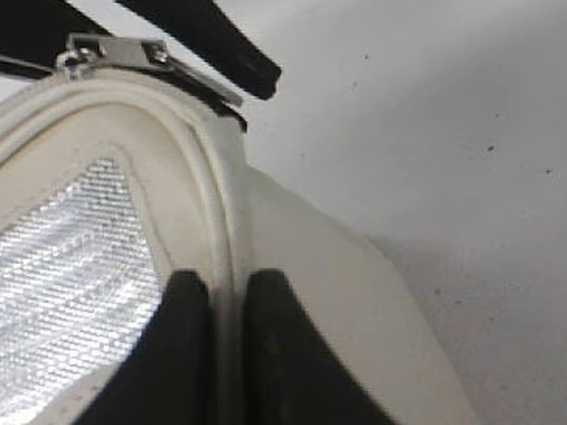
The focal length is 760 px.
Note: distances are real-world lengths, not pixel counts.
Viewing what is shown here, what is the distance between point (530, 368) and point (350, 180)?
0.084m

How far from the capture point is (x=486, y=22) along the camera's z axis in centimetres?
26.1

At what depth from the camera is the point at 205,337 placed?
0.325ft

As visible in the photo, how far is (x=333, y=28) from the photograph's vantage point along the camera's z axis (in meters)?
0.288

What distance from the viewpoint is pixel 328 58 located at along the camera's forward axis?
0.937 ft

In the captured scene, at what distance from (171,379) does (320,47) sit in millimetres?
219

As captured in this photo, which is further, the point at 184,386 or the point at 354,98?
the point at 354,98

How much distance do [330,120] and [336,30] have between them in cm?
3.6

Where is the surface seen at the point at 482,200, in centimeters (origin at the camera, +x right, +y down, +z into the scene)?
(6.3, -0.4, 24.8)

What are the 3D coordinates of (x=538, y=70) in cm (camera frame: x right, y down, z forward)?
(8.2, -4.6, 25.0)

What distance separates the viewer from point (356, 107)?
276 mm

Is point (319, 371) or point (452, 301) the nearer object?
point (319, 371)

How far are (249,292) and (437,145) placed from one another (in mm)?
163

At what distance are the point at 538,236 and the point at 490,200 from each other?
0.060 feet

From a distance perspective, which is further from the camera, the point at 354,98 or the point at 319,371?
the point at 354,98

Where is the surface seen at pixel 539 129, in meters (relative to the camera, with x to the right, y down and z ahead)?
(0.080, -0.026, 0.245)

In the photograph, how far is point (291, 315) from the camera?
10.2 centimetres

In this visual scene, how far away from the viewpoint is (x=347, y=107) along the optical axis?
0.910 feet

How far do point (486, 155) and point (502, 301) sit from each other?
0.047 m

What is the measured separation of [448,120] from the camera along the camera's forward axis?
0.851ft

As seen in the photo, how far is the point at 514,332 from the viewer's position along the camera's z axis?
23.5 centimetres
